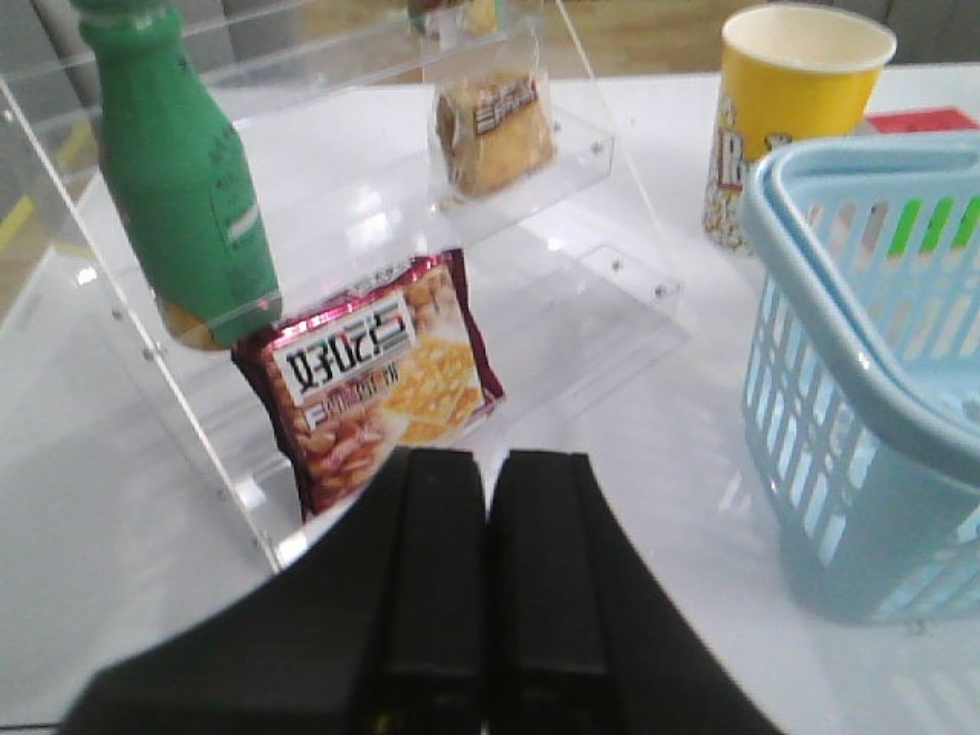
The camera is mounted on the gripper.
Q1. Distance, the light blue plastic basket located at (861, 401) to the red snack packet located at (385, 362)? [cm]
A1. 24.3 cm

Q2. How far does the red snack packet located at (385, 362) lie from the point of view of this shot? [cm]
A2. 42.4 cm

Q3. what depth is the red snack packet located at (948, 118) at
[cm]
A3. 62.6 cm

